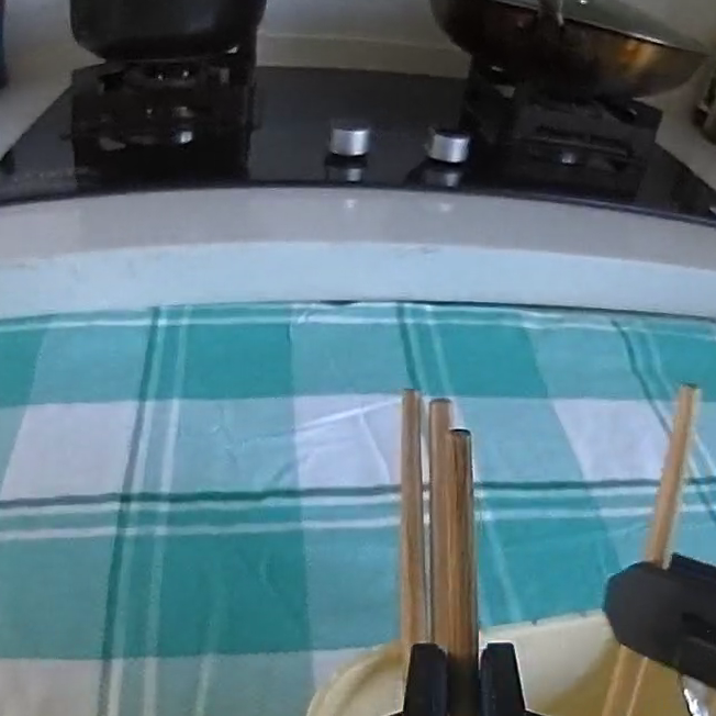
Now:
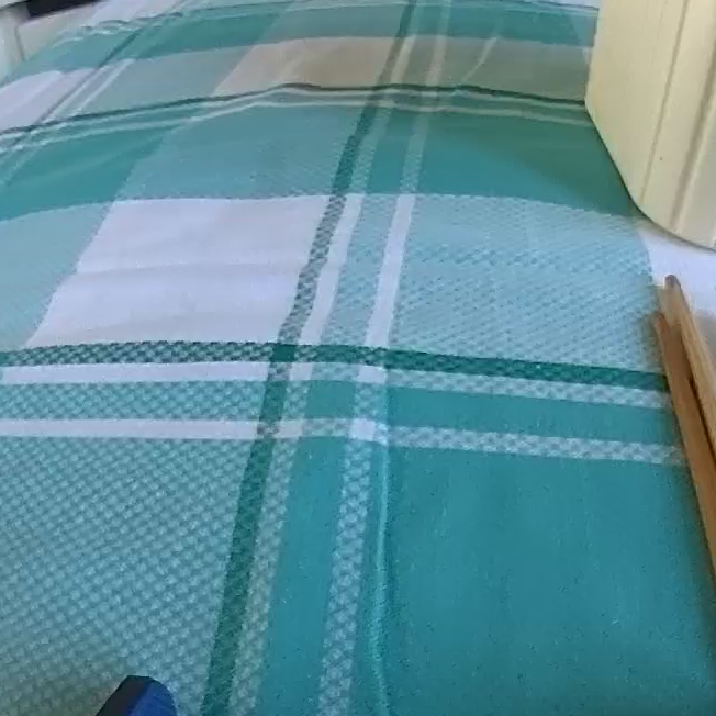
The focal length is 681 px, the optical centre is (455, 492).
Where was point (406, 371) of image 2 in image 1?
out of view
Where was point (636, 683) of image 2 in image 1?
out of view
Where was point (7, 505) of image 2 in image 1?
out of view
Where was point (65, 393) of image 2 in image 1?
out of view
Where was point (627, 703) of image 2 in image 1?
out of view
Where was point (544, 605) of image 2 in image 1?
out of view
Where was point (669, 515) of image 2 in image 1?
out of view
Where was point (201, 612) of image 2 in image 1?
out of view
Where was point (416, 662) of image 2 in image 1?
out of view
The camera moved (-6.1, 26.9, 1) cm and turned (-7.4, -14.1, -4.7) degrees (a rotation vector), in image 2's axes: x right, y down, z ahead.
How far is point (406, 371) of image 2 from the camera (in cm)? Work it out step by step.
In image 1: out of view, so can't triangulate
Depth ~ 15.9 cm
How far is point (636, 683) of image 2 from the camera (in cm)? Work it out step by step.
In image 1: out of view, so can't triangulate
Depth ~ 11.9 cm
